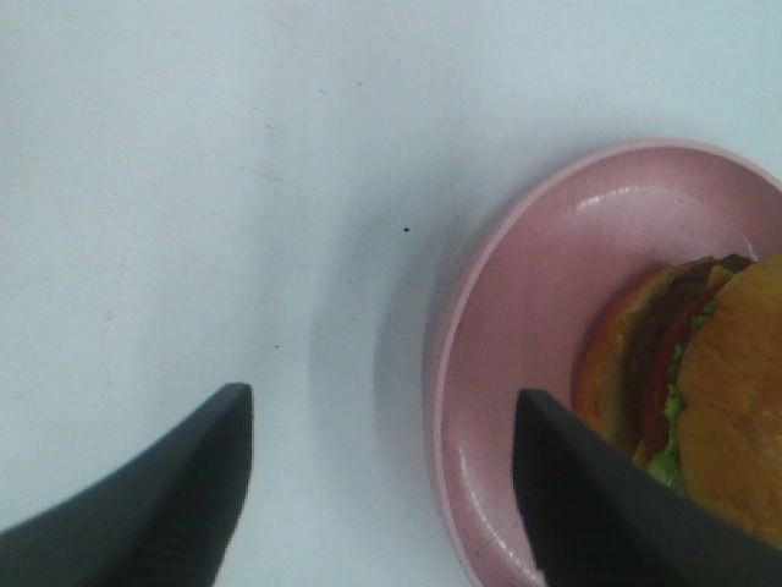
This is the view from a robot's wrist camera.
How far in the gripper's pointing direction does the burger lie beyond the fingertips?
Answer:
about 6.1 centimetres
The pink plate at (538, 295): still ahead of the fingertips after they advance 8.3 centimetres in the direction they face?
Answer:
yes
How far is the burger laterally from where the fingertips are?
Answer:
10.4 centimetres to the right
